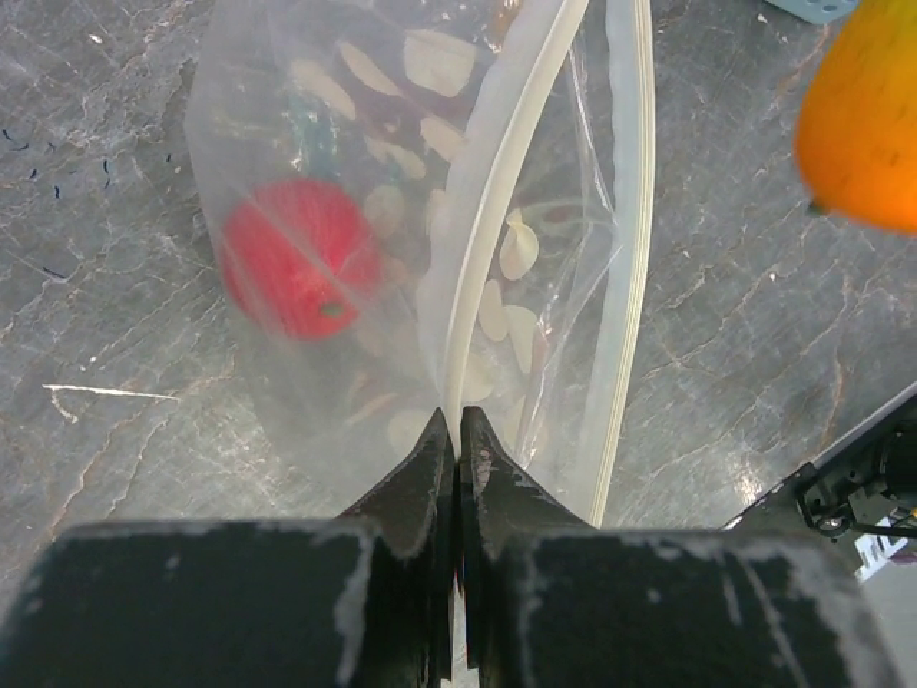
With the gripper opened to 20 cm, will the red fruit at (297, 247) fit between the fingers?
Yes
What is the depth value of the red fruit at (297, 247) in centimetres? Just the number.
31.5
